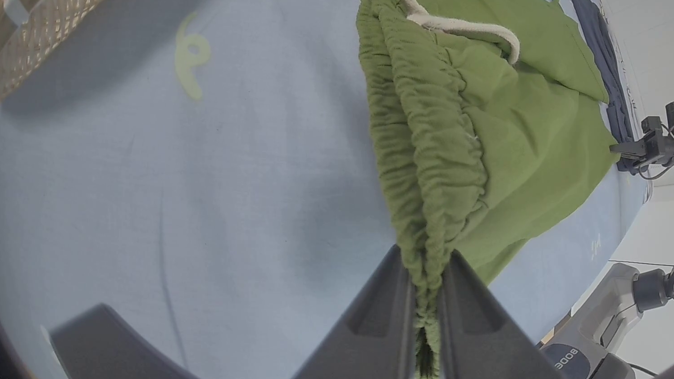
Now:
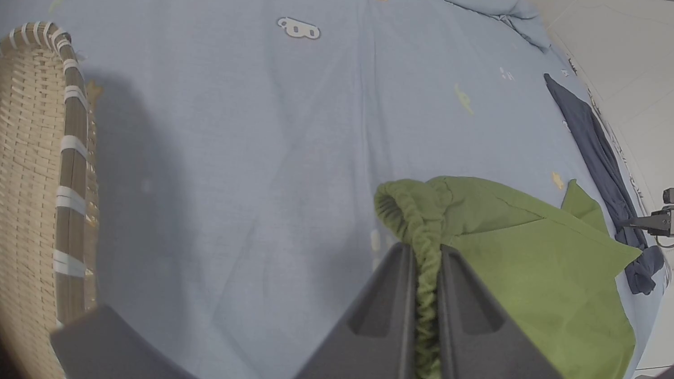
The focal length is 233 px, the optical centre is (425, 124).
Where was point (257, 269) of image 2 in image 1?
out of view
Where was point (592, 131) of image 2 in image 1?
[597, 26]
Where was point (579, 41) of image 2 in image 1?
out of view
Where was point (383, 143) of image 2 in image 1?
out of view
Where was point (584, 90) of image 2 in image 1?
out of view
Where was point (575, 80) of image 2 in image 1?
out of view
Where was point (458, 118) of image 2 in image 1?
out of view
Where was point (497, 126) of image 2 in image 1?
out of view
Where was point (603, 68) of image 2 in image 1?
out of view
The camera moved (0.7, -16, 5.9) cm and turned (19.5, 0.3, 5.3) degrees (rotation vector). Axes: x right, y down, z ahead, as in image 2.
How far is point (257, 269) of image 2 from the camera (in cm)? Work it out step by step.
Same point in image 1: out of view, so can't triangulate
Depth ≈ 11.3 cm
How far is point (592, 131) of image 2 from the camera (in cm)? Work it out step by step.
Same point in image 1: (597, 26)
Lens distortion: too large to triangulate
Depth ≈ 62.4 cm
